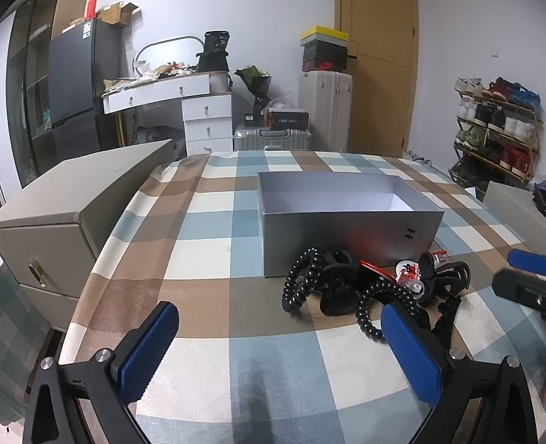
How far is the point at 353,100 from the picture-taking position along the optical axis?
189.4 centimetres

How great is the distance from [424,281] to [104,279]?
30.3 cm

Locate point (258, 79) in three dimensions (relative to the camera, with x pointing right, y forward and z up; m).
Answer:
(-0.116, 1.537, 1.063)

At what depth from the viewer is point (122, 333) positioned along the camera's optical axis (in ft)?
0.477

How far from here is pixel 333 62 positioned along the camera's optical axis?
1.404 metres

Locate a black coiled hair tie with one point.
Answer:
[375, 305]

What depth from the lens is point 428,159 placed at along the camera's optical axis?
6.093ft

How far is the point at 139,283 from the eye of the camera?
0.194 metres

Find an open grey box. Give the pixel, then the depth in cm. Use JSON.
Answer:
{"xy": [348, 220], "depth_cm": 17.9}

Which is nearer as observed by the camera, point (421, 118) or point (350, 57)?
point (350, 57)

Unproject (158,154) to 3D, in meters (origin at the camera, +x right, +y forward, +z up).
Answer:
(-0.244, 0.451, 0.147)

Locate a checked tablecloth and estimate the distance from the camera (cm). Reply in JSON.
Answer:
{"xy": [209, 220], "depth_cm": 29.1}

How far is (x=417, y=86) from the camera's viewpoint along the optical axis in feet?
5.840

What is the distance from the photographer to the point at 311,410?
10.8 cm

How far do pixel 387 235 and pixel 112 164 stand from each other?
1.560 feet

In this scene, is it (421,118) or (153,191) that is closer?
(153,191)

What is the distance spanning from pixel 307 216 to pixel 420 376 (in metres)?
0.130

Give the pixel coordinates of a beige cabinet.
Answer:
[66, 213]

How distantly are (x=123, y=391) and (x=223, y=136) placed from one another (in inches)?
65.89

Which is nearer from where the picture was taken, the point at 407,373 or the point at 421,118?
the point at 407,373

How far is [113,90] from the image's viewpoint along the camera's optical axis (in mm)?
1221
